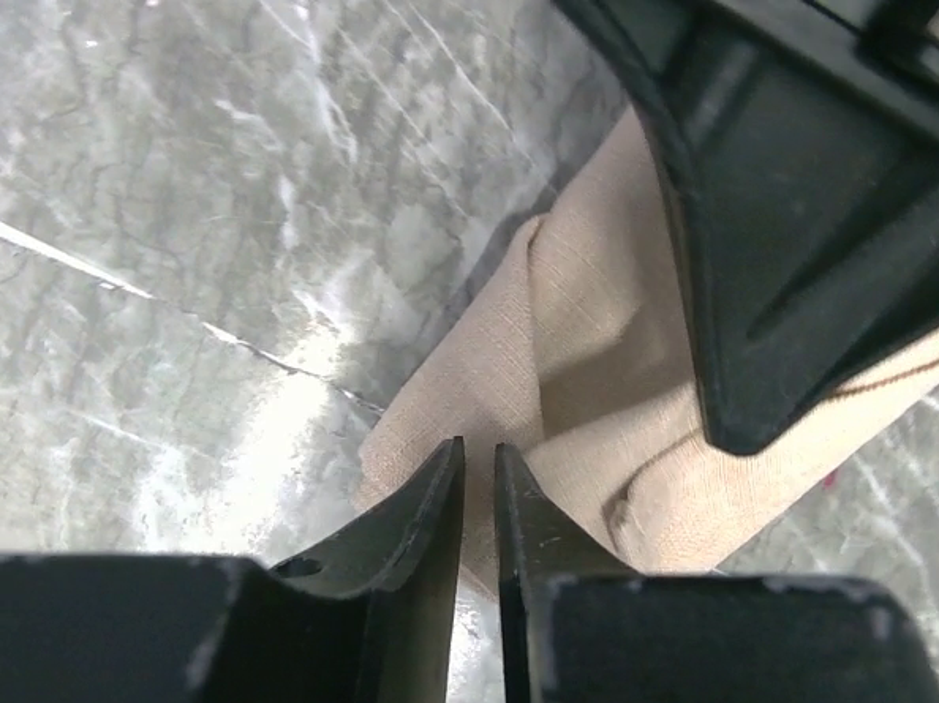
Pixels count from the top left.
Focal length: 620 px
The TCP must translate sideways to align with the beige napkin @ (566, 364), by 2cm to the right.
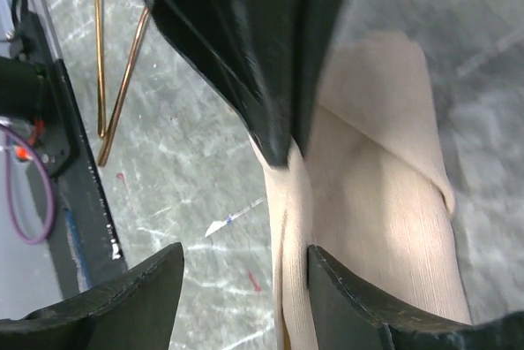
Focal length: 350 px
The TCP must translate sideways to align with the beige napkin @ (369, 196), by 6cm to the right.
